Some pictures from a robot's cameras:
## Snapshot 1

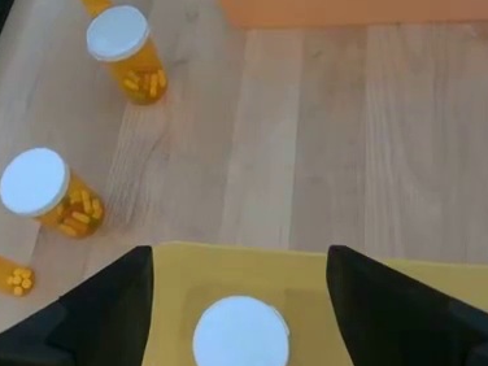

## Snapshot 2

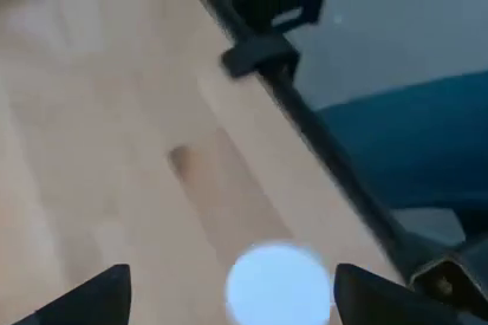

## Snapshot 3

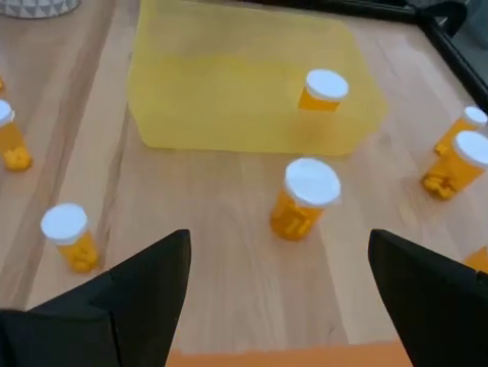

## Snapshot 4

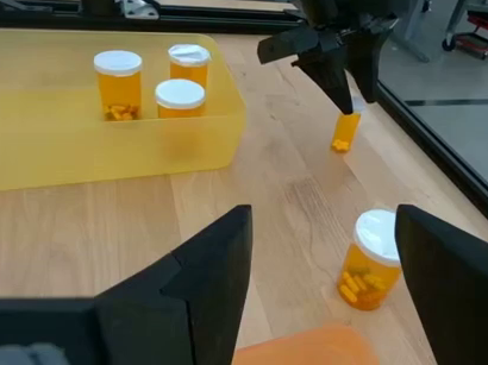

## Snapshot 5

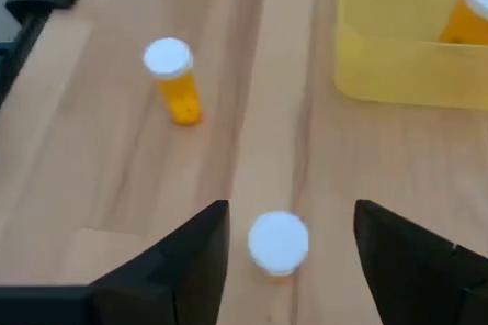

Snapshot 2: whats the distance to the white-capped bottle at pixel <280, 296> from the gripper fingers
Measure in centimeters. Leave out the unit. 5.7
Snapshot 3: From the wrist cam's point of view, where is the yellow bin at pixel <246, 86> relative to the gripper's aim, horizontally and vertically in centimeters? 1.3 to the left and 2.7 up
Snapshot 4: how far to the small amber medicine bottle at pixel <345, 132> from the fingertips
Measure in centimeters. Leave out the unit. 32.2
